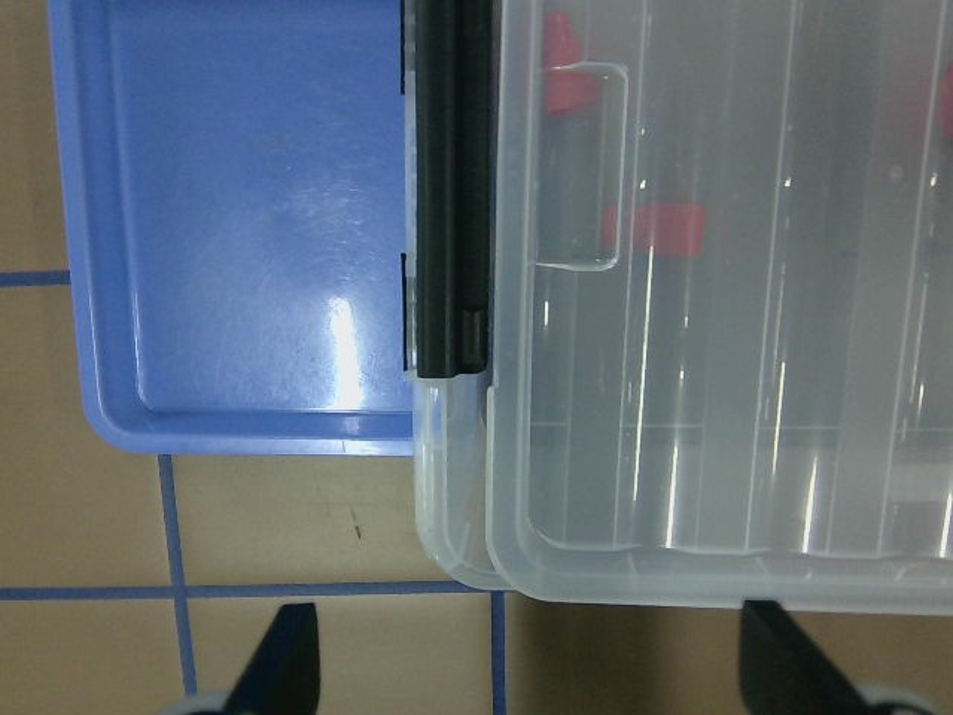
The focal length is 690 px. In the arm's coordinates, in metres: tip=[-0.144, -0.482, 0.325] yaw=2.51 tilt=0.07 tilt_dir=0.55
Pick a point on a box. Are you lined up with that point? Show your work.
Box: at (448, 477)
Spot straight below the gripper: (515, 423)
Gap right in the picture ~ -0.031 m
Gap up in the picture ~ -0.024 m
Picture right, in the arm's axes = (cos(yaw), sin(yaw)) = (cos(2.51), sin(2.51)) = (-0.807, 0.590)
Picture up, in the arm's axes = (-sin(yaw), cos(yaw)) = (-0.590, -0.807)
Move = gap right * picture right + gap up * picture up = -0.031 * (-0.807, 0.590) + (-0.024) * (-0.590, -0.807) = (0.039, 0.001) m
New position = tip + move = (-0.144, -0.482) + (0.039, 0.001) = (-0.105, -0.481) m
Distance to move = sqrt(0.039**2 + 0.001**2) = 0.039 m
Lined up (within 0.02 m)? 0.039 >= 0.02, so no
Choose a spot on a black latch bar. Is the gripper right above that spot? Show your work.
Black latch bar: at (450, 179)
Spot straight below the gripper: (515, 423)
Gap right in the picture ~ -0.027 m
Gap up in the picture ~ 0.112 m
Picture right, in the arm's axes = (cos(yaw), sin(yaw)) = (cos(2.51), sin(2.51)) = (-0.807, 0.590)
Picture up, in the arm's axes = (-sin(yaw), cos(yaw)) = (-0.590, -0.807)
Move = gap right * picture right + gap up * picture up = -0.027 * (-0.807, 0.590) + 0.112 * (-0.590, -0.807) = (-0.044, -0.106) m
New position = tip + move = (-0.144, -0.482) + (-0.044, -0.106) = (-0.188, -0.588) m
Distance to move = sqrt((-0.044)**2 + (-0.106)**2) = 0.115 m
Lined up (within 0.02 m)? 0.115 >= 0.02, so no
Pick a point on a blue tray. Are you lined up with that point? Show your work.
Blue tray: at (224, 225)
Spot straight below the gripper: (515, 423)
Gap right in the picture ~ -0.194 m
Gap up in the picture ~ 0.098 m
Picture right, in the arm's axes = (cos(yaw), sin(yaw)) = (cos(2.51), sin(2.51)) = (-0.807, 0.590)
Picture up, in the arm's axes = (-sin(yaw), cos(yaw)) = (-0.590, -0.807)
Move = gap right * picture right + gap up * picture up = -0.194 * (-0.807, 0.590) + 0.098 * (-0.590, -0.807) = (0.099, -0.194) m
New position = tip + move = (-0.144, -0.482) + (0.099, -0.194) = (-0.045, -0.676) m
Distance to move = sqrt(0.099**2 + (-0.194)**2) = 0.218 m
Lined up (within 0.02 m)? 0.218 >= 0.02, so no
